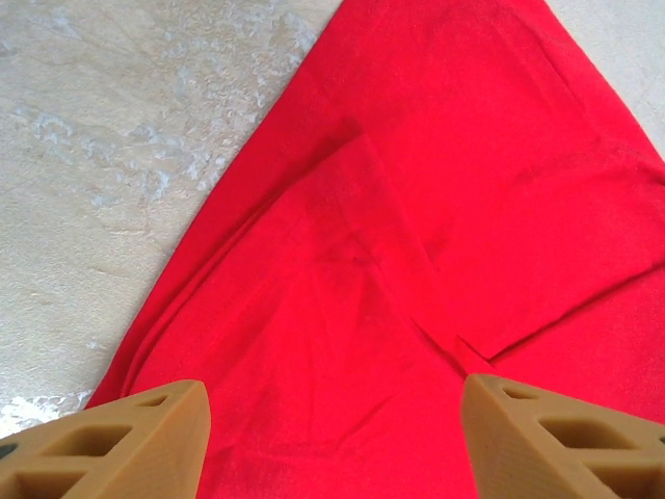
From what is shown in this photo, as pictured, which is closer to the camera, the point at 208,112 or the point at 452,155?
the point at 208,112

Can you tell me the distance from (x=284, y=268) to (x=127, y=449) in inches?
4.46

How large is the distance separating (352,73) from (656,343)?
0.928ft

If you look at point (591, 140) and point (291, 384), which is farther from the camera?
point (591, 140)

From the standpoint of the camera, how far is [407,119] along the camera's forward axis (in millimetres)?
203

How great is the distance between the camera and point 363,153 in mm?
188

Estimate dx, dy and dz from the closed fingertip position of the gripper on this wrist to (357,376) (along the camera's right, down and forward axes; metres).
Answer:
(0.013, 0.026, 0.093)

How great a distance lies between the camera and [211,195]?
165mm

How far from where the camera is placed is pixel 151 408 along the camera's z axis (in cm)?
7.7

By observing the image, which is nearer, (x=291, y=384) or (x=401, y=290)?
(x=291, y=384)

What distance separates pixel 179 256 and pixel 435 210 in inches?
4.99

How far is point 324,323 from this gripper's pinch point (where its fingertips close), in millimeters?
87

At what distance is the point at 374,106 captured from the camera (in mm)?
196

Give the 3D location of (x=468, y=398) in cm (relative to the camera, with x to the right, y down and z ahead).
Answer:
(3.1, 3.4, 9.0)

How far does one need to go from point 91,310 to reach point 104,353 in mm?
17

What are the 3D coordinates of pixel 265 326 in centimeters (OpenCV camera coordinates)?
(-2.6, 3.4, 17.0)

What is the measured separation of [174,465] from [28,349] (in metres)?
0.101

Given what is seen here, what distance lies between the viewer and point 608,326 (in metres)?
0.263

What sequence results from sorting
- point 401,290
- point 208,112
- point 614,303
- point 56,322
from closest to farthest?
point 56,322 < point 208,112 < point 401,290 < point 614,303

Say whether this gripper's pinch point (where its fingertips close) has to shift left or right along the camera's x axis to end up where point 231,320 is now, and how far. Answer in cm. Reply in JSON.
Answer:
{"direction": "left", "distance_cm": 4.0}

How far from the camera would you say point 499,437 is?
7.5 centimetres

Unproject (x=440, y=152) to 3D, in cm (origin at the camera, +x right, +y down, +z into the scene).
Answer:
(5.8, -4.9, 21.2)

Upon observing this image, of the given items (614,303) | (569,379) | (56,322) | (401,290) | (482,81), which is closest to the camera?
(56,322)

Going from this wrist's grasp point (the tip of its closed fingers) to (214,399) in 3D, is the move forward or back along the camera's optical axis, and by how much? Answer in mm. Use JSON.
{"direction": "forward", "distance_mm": 67}

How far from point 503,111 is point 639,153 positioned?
0.405 ft

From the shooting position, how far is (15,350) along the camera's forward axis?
0.459 ft

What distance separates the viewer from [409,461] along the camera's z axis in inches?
7.80
